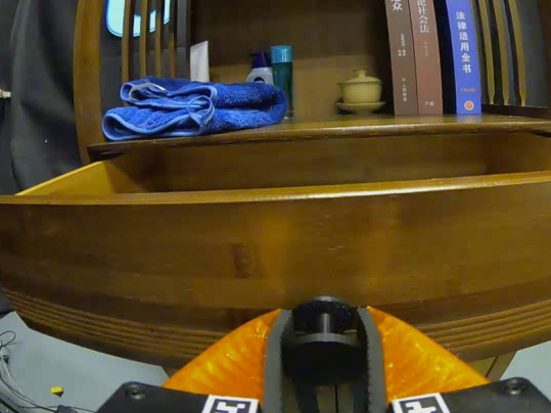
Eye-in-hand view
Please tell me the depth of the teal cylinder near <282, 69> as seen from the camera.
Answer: Approx. 511 millimeters.
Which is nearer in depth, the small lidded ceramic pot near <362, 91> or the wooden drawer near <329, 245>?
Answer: The wooden drawer.
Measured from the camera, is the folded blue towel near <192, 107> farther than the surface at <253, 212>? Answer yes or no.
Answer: Yes.
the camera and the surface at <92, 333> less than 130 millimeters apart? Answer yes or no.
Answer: No.
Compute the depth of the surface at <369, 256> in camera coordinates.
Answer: Approx. 135 millimeters.
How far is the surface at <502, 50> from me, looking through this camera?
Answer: Approx. 332 millimeters.
